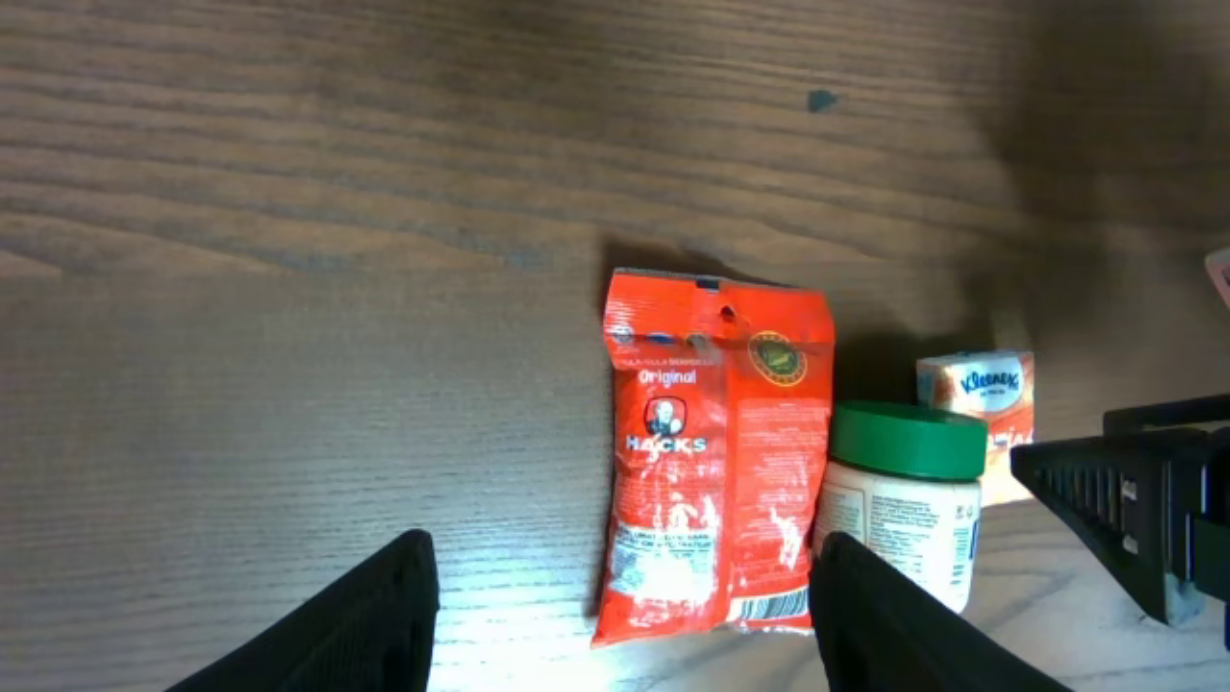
What's your best estimate of how long the red foil snack pouch near (x=719, y=345) is? Report lengths in millimeters. Roughly is fine.
153 millimetres
Can you tell whether the red foil snack pouch near (x=719, y=345) is broader than 200 millimetres? (Y/N)
N
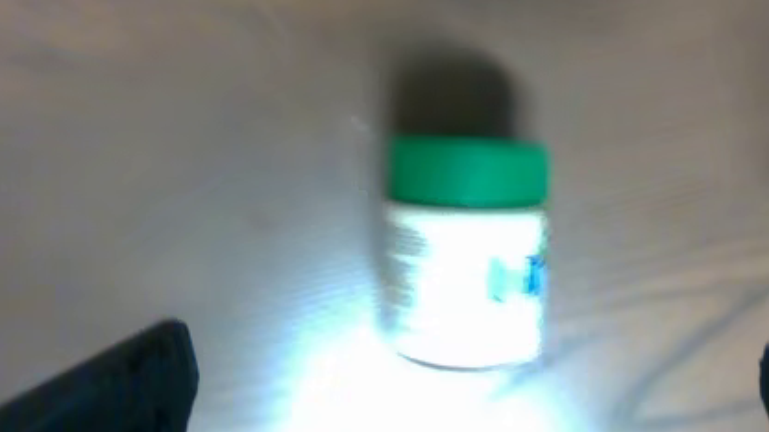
Can you tell whether the green-lidded jar near (x=466, y=181) is broader than 100 millimetres? (Y/N)
N
